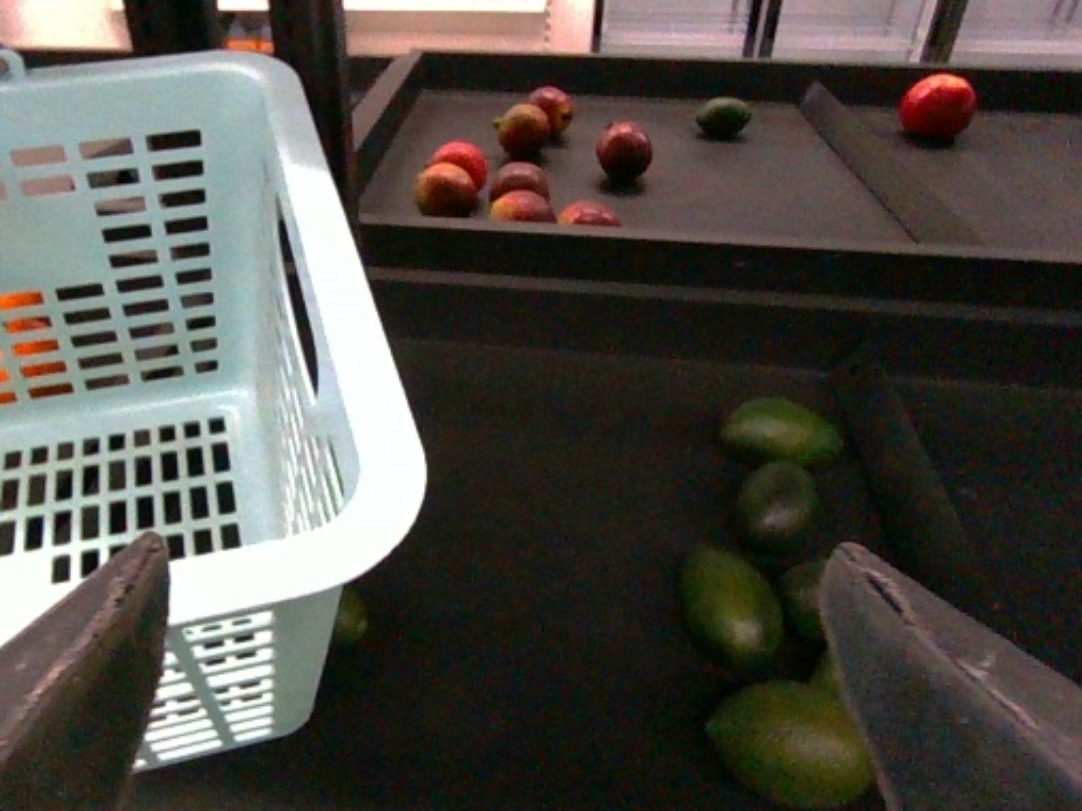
> Would turning the camera to the right make the loose avocado drift toward the edge of the frame?
no
> Suppose two copies of the loose avocado slid sideways at the same speed in opposite directions. Which way, left or right, is the one that exits the photo first going?
right
